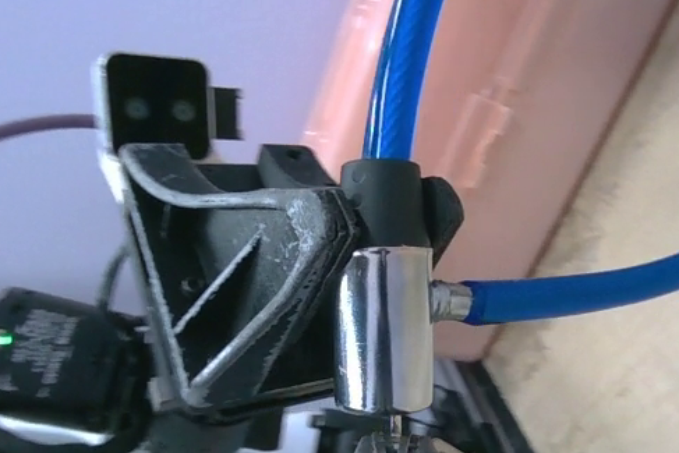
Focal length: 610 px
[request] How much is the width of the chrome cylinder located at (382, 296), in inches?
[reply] Roughly 0.9 inches
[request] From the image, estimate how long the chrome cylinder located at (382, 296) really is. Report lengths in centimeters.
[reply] Roughly 3.7 centimeters
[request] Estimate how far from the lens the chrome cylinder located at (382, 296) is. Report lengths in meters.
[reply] Roughly 0.135 meters
